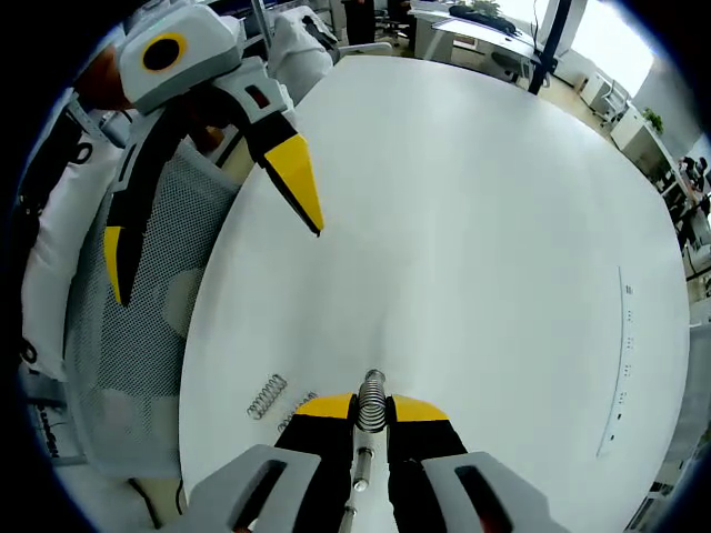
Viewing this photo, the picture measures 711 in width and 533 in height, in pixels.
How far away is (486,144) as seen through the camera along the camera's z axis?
0.862 ft

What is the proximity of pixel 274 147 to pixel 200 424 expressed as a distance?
289 mm

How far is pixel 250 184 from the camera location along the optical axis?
0.858ft

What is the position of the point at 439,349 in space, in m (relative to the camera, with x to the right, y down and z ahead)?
(0.066, 0.059, 0.201)

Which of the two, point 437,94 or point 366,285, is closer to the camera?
point 366,285

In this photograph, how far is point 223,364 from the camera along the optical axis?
0.205 metres

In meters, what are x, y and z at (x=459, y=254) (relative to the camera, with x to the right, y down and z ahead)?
(0.094, -0.030, 0.222)

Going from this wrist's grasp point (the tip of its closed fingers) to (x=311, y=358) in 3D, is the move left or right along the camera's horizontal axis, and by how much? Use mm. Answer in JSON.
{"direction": "left", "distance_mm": 54}

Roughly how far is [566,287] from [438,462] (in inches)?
10.69

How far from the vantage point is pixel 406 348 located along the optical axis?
20.3cm

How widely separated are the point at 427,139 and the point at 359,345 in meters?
0.272

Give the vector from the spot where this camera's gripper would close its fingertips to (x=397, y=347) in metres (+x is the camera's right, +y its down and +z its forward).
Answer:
(0.024, -0.006, 0.078)

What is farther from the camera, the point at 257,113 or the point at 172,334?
the point at 172,334

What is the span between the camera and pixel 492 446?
0.556 feet

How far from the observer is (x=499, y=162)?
25.3cm

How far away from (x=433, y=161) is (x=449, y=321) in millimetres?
193

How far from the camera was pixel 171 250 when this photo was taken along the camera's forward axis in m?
0.217

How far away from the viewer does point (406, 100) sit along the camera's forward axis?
29.5cm

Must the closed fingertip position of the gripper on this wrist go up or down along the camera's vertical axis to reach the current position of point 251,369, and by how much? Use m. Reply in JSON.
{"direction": "down", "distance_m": 0.022}

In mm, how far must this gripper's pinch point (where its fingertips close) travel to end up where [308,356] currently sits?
98

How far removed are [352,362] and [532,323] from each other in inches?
7.39

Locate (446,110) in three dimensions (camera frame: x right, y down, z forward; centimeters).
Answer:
(12.8, -27.9, 28.6)

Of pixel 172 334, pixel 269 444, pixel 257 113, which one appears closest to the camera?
pixel 257 113

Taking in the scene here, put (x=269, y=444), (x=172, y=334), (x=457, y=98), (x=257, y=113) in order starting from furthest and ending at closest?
(x=457, y=98)
(x=172, y=334)
(x=269, y=444)
(x=257, y=113)

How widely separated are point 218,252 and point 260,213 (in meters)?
0.069

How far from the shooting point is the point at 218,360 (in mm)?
207

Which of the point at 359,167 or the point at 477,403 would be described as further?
the point at 359,167
